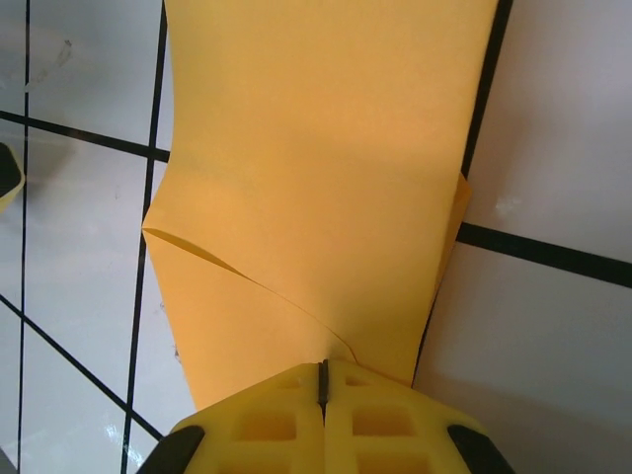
distance from camera to the point at (308, 33) - 8.6 centimeters.
distance camera to the point at (581, 280) - 6.6 centimeters.
viewer distance to the point at (299, 15) - 8.7 centimeters.
the point at (574, 197) depth value - 6.6 centimeters.
lens-to-point at (540, 29) distance - 6.7 centimeters.
